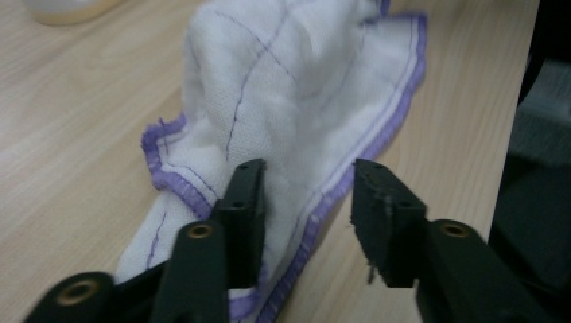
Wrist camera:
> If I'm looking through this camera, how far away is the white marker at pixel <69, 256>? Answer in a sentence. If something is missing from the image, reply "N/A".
N/A
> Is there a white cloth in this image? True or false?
True.
